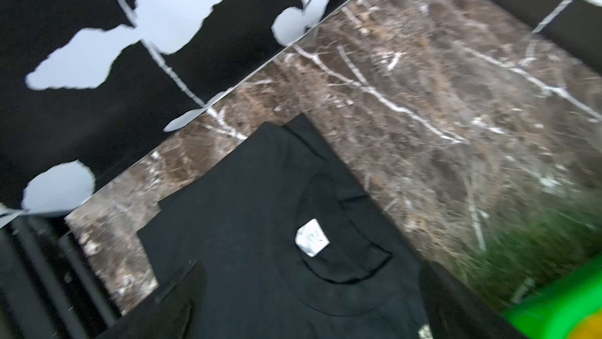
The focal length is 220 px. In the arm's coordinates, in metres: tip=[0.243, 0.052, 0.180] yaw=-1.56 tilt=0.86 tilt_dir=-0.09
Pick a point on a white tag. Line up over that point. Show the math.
White tag: at (311, 240)
Going straight down, the gripper lands at: (296, 255)
Error right in the picture ~ 0.016 m
Error up in the picture ~ 0.014 m
Picture right, in the arm's axes = (cos(yaw), sin(yaw)) = (cos(-1.56), sin(-1.56)) = (0.011, -1.000)
Picture up, in the arm's axes = (-sin(yaw), cos(yaw)) = (1.000, 0.011)
Move = error right * picture right + error up * picture up = 0.016 * (0.011, -1.000) + 0.014 * (1.000, 0.011) = (0.014, -0.016) m
Target = tip + move = (0.243, 0.052) + (0.014, -0.016) = (0.257, 0.036) m
Distance to move = sqrt(0.014**2 + (-0.016)**2) = 0.021 m
Lined up before moving (within 0.02 m)? 0.021 >= 0.02, so no
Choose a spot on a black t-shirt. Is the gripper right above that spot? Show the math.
Black t-shirt: at (342, 298)
Going straight down, the gripper lands at: (296, 255)
Error right in the picture ~ 0.047 m
Error up in the picture ~ -0.039 m
Picture right, in the arm's axes = (cos(yaw), sin(yaw)) = (cos(-1.56), sin(-1.56)) = (0.011, -1.000)
Picture up, in the arm's axes = (-sin(yaw), cos(yaw)) = (1.000, 0.011)
Move = error right * picture right + error up * picture up = 0.047 * (0.011, -1.000) + (-0.039) * (1.000, 0.011) = (-0.038, -0.047) m
Target = tip + move = (0.243, 0.052) + (-0.038, -0.047) = (0.205, 0.005) m
Distance to move = sqrt((-0.038)**2 + (-0.047)**2) = 0.060 m
Lined up (within 0.02 m)? 0.060 >= 0.02, so no
